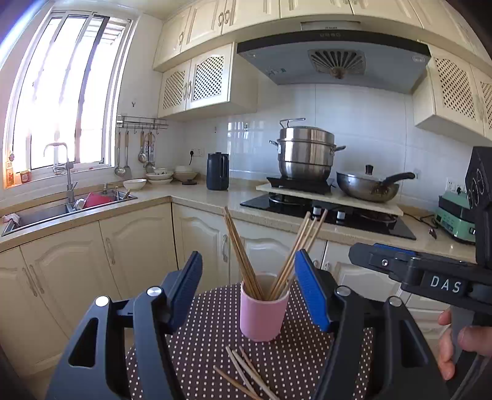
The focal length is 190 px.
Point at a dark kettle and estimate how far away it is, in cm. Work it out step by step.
Position in the image: (217, 171)
Endpoints: (206, 171), (229, 171)
Apparent span = 229 - 206 = 23 px
Physical span ≈ 13.8 cm
Depth = focal length × physical span / apparent span = 190 × 13.8 / 23 = 114.0 cm
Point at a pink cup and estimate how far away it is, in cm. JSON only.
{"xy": [261, 317], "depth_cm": 25.8}
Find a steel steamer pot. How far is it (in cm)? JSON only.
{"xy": [304, 151], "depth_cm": 76.3}
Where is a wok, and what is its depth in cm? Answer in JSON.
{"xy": [369, 185], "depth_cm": 61.0}
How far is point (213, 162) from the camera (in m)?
1.084
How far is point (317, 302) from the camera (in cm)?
7.6
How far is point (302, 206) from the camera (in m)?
0.828
